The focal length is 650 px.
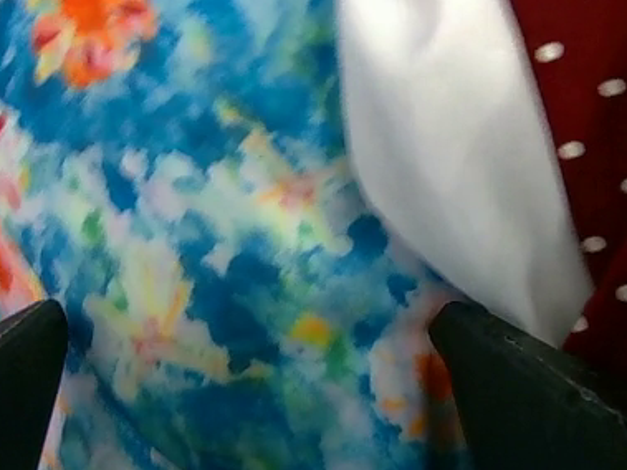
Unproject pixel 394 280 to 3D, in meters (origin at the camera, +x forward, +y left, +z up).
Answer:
(0.124, -0.015, -0.009)

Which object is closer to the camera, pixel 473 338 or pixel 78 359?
pixel 473 338

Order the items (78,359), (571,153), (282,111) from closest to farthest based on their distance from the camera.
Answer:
(571,153) < (282,111) < (78,359)

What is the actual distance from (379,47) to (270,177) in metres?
0.033

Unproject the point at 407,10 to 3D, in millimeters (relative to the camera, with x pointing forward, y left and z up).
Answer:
(112, -16, 39)

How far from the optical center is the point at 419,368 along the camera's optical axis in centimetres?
12.5

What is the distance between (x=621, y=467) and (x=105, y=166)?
0.112 m

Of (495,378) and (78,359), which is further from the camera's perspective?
(78,359)

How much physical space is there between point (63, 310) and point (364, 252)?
0.239 ft

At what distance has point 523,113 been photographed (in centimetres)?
10.9

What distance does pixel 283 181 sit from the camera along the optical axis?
12.8cm

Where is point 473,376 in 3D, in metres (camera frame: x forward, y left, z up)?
(0.115, -0.028, -0.025)

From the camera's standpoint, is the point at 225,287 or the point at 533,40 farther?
the point at 225,287

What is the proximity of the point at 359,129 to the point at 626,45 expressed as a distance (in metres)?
0.045

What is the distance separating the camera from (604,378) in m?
0.102

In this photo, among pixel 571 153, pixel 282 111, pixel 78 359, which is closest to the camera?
pixel 571 153

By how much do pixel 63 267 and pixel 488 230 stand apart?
9.6 centimetres

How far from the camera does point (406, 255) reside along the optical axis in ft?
0.406

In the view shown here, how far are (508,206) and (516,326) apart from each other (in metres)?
0.021

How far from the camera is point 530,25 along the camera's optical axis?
108 millimetres

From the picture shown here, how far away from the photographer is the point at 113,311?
0.465ft

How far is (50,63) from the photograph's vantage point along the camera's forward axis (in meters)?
0.149

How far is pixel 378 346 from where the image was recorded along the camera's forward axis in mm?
126
